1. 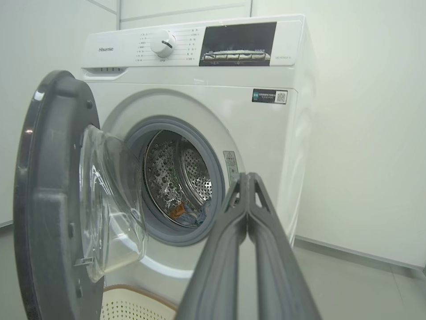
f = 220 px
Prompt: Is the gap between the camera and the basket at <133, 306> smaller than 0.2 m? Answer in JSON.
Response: {"result": false}

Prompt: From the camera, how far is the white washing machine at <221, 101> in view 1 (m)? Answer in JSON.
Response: {"result_m": 0.392}

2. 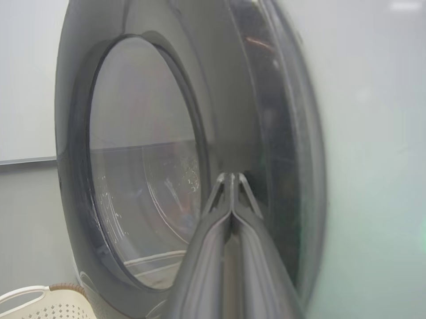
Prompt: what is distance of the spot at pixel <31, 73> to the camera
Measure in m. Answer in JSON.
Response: {"result_m": 0.841}

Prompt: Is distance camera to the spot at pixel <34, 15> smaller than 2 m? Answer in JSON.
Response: {"result": true}

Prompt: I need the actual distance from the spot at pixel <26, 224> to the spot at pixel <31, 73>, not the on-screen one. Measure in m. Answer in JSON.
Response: {"result_m": 0.564}

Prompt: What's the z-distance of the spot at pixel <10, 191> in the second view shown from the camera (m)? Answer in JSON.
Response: {"result_m": 0.815}

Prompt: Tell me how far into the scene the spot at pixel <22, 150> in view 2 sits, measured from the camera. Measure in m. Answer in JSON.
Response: {"result_m": 0.944}

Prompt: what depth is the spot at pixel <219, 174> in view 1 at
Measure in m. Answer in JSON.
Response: {"result_m": 0.445}

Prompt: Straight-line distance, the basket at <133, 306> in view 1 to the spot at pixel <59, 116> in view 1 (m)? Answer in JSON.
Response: {"result_m": 0.564}

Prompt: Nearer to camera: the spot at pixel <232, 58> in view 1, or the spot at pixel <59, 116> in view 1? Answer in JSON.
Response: {"result": "spot at pixel <59, 116> in view 1"}

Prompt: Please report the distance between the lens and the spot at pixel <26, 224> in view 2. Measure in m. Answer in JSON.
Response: {"result_m": 0.695}

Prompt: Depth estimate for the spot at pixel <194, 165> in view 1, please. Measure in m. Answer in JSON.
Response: {"result_m": 0.783}

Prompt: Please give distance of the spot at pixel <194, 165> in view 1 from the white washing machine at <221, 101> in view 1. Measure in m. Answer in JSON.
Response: {"result_m": 0.417}

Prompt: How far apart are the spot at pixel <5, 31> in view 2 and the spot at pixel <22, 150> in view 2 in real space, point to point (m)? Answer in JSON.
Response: {"result_m": 0.461}

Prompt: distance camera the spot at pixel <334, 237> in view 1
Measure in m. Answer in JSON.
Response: {"result_m": 0.925}

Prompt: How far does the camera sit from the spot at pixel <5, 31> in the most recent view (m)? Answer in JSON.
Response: {"result_m": 0.747}

